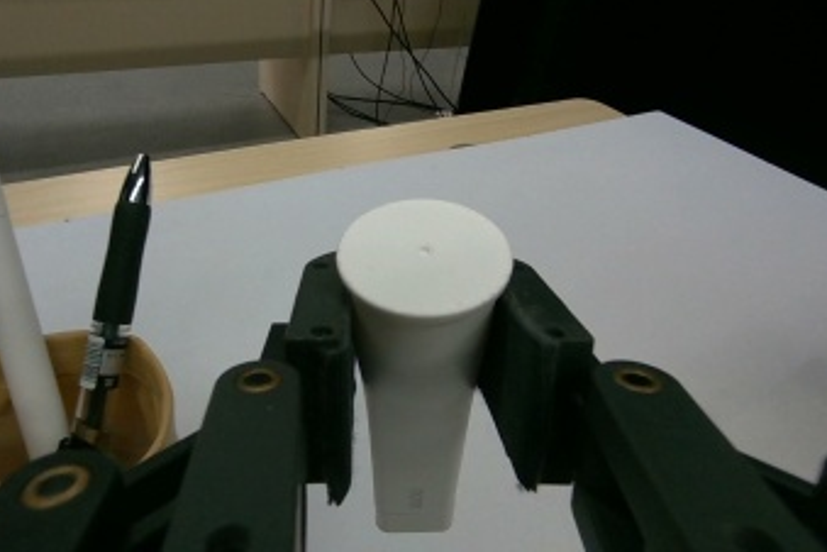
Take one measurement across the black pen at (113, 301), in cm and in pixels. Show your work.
True span ≈ 1.2 cm
Edge pixels: (95, 298), (133, 306)
Span in pixels = sqrt((133 - 95)^2 + (306 - 298)^2) = 39 px
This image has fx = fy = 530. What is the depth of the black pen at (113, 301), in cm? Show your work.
Distance = focal length * true span / span in pixels = 530 * 1.2 / 39 = 16.3 cm
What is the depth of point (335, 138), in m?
0.523
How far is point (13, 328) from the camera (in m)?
0.154
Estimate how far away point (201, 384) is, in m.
0.257
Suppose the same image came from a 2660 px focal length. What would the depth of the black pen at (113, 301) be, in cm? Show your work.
Distance = focal length * true span / span in pixels = 2660 * 1.2 / 39 = 81.8 cm
